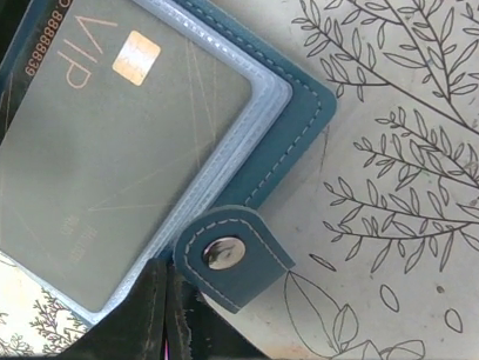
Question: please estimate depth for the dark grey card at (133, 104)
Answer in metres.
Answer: About 0.134 metres.

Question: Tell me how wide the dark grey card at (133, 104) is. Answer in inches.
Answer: About 2.0 inches.

